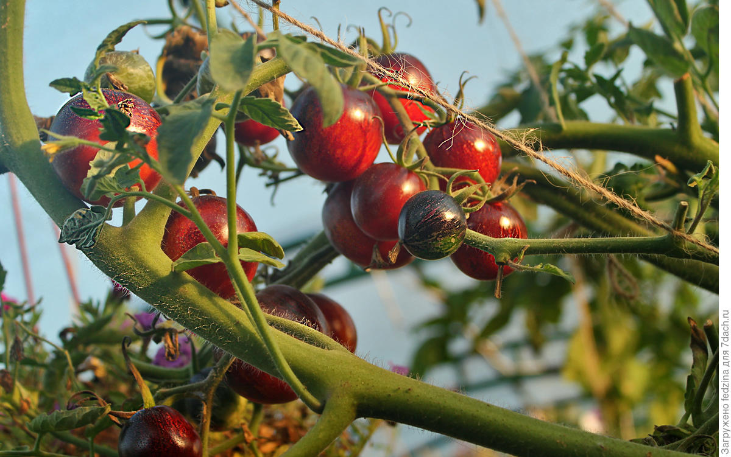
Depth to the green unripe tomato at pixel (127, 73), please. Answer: The camera is 32.7 cm from the green unripe tomato at pixel (127, 73).
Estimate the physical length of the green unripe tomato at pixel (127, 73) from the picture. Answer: Around 2.6 cm, longest side.
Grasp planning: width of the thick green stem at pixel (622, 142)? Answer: Probably around 1.3 cm.
